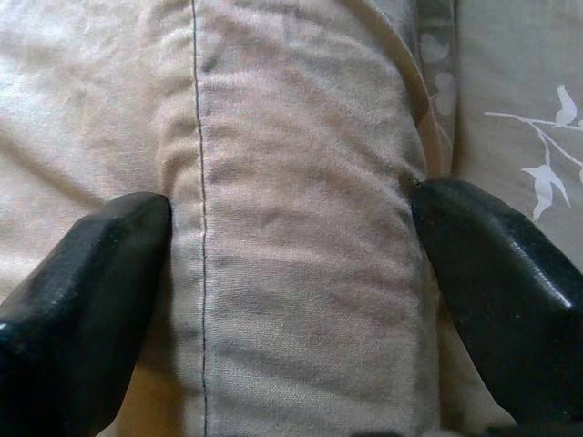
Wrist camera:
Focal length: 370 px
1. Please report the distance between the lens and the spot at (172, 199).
About 90 millimeters
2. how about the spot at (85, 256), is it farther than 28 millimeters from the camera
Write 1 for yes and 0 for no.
1
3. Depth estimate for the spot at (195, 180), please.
About 89 millimeters
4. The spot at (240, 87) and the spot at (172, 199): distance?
About 34 millimeters
